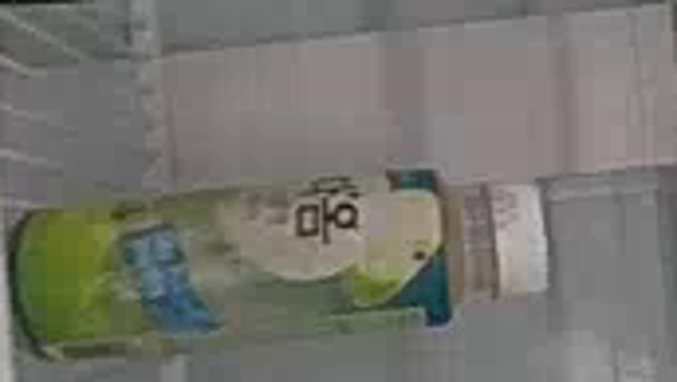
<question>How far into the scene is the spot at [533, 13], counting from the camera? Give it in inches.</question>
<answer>About 17.9 inches.</answer>
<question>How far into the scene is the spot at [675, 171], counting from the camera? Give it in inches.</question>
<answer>About 16.8 inches.</answer>
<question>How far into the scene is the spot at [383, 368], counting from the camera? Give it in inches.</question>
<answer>About 17.7 inches.</answer>
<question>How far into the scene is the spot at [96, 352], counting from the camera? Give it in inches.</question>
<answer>About 11.8 inches.</answer>
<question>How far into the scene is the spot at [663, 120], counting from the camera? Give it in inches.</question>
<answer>About 16.6 inches.</answer>
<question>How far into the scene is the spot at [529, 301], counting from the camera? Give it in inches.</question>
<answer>About 17.4 inches.</answer>
